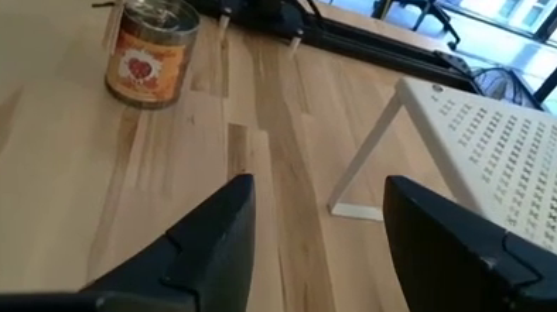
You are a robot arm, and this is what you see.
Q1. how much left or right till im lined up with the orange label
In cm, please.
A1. Left 13.9 cm.

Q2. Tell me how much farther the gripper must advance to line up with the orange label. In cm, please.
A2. 31.1 cm.

